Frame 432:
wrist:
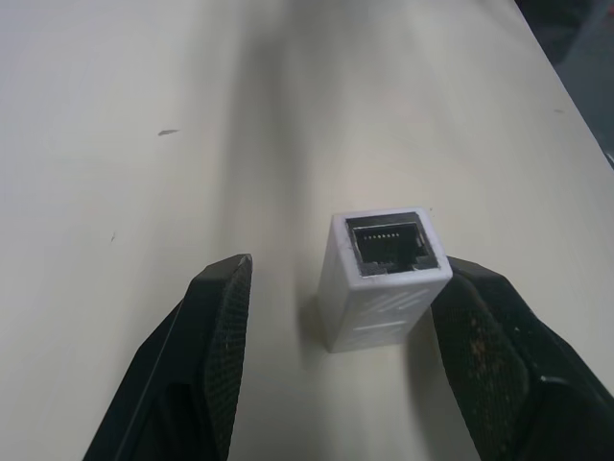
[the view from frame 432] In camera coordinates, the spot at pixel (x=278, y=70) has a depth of 16.7 cm.
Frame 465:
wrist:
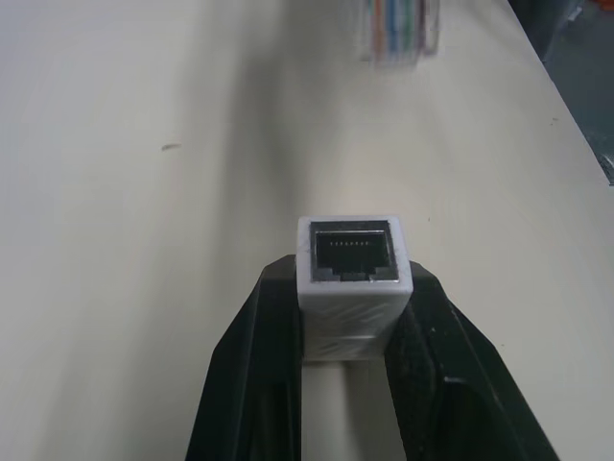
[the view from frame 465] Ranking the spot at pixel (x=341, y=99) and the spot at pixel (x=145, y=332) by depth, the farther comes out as the spot at pixel (x=341, y=99).
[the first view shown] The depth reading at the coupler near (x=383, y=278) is 7.3 cm.
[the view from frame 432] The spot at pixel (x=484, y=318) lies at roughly 6.9 cm from the camera.
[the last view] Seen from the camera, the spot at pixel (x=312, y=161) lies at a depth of 14.0 cm.
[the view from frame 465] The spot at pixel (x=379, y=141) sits 14.7 cm from the camera.
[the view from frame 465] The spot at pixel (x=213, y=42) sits 18.2 cm from the camera.
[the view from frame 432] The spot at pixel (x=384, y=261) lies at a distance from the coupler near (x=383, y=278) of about 0.6 cm.
